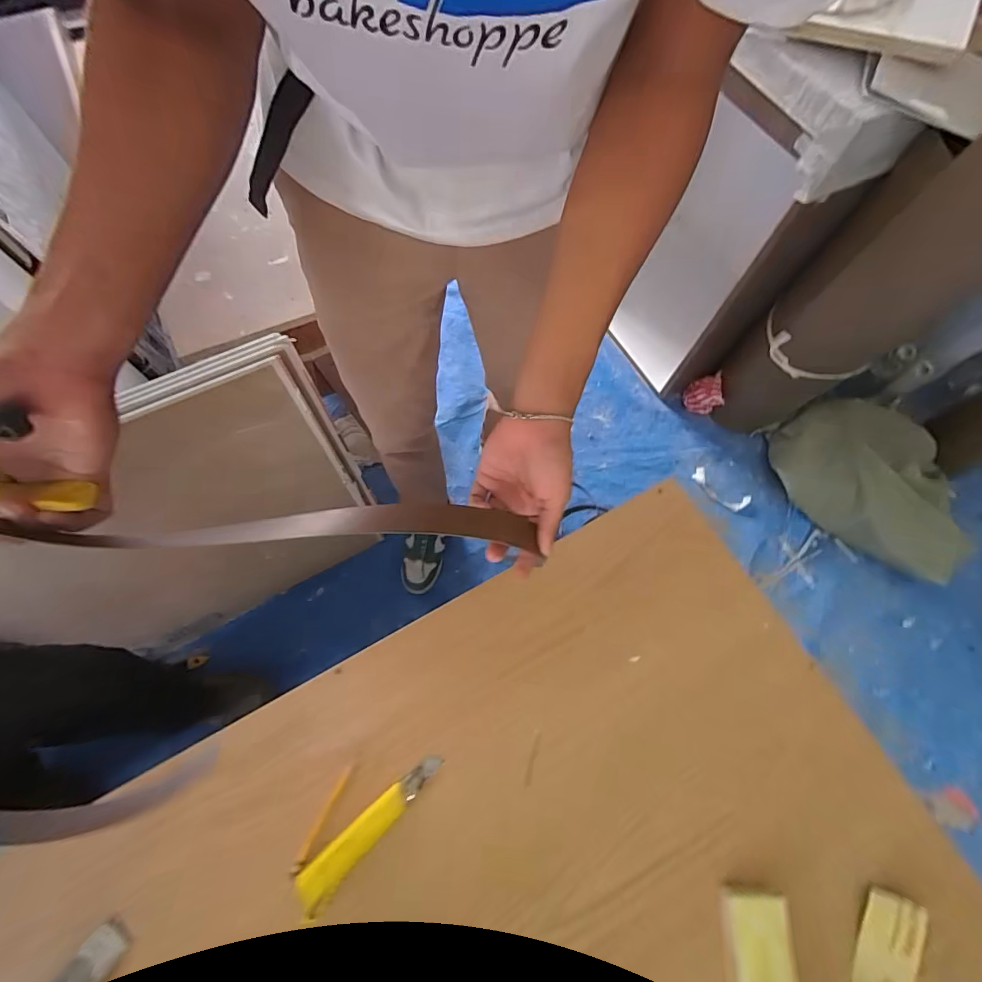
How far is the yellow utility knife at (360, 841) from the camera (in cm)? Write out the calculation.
Edges: (434, 757), (302, 910)
Actual span across the view ≈ 20.7 cm
Span in the image = √((434 - 302)² + (910 - 757)²) = 202 px
Focal length ≈ 450 px
Distance = focal length · actual span / span in the image = 450 · 20.7 / 202 = 46.1 cm
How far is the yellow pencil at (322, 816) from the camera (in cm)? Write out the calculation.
Edges: (348, 766), (293, 877)
Actual span across the view ≈ 13.1 cm
Span in the image = √((348 - 293)² + (877 - 766)²) = 124 px
Distance = focal length · actual span / span in the image = 450 · 13.1 / 124 = 47.5 cm
